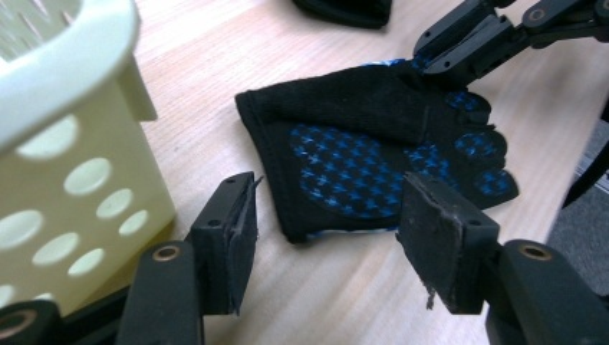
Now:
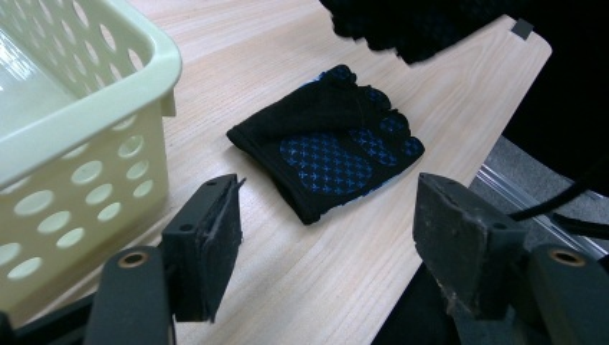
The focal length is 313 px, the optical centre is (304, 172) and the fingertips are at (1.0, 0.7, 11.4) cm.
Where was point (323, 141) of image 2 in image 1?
[358, 141]
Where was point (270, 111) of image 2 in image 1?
[300, 84]
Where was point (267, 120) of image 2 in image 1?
[289, 94]
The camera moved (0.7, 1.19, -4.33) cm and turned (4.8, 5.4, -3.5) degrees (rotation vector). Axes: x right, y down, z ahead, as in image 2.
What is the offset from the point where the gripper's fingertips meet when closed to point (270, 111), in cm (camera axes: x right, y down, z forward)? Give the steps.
In image 1: (300, 84)
Lens distortion: small
Corrected for the turn = (300, 84) rotated by (-4.8, -5.4, 3.5) degrees = (275, 110)
Shift in x = 275 - 270 = 5 px, too small to triangulate
Depth ≈ 17.9 cm
Right of the camera = (x - centre x) · depth / focal length = (270 - 304) · 17.9 / 313 = -1.9 cm
Down from the camera = (y - centre y) · depth / focal length = (111 - 172) · 17.9 / 313 = -3.5 cm
From the fingertips = (right, down, depth) - fingertips = (-1.9, -3.5, 17.9) - (1.0, 0.7, 11.4) = (-2.9, -4.2, 6.5) cm
Between the fingers? no
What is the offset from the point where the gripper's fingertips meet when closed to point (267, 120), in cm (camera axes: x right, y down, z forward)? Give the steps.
In image 1: (289, 94)
Lens distortion: small
Corrected for the turn = (289, 94) rotated by (-4.8, -5.4, 3.5) degrees = (264, 119)
Shift in x = 264 - 267 = -3 px, too small to triangulate
Depth ≈ 17.4 cm
Right of the camera = (x - centre x) · depth / focal length = (267 - 304) · 17.4 / 313 = -2.1 cm
Down from the camera = (y - centre y) · depth / focal length = (120 - 172) · 17.4 / 313 = -2.9 cm
From the fingertips = (right, down, depth) - fingertips = (-2.1, -2.9, 17.4) - (1.0, 0.7, 11.4) = (-3.1, -3.6, 6.0) cm
Between the fingers? no
